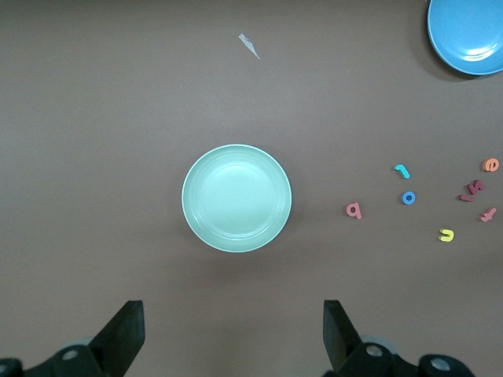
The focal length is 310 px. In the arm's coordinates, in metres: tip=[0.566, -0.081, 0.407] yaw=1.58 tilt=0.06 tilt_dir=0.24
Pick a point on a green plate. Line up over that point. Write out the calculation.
Green plate: at (236, 192)
Where the gripper would land: (245, 192)
Offset right in the picture ≈ -0.015 m
Offset up in the picture ≈ 0.001 m
Picture right, in the arm's axes = (cos(yaw), sin(yaw)) = (cos(1.58), sin(1.58)) = (-0.009, 1.000)
Picture up, in the arm's axes = (-sin(yaw), cos(yaw)) = (-1.000, -0.009)
Move = offset right × picture right + offset up × picture up = -0.015 × (-0.009, 1.000) + 0.001 × (-1.000, -0.009) = (-0.001, -0.015) m
New position = tip + move = (0.566, -0.081) + (-0.001, -0.015) = (0.565, -0.096) m
Distance to move = √((-0.001)² + (-0.015)²) = 0.015 m
Lined up before the move (within 0.02 m)? 0.015 < 0.02, so yes
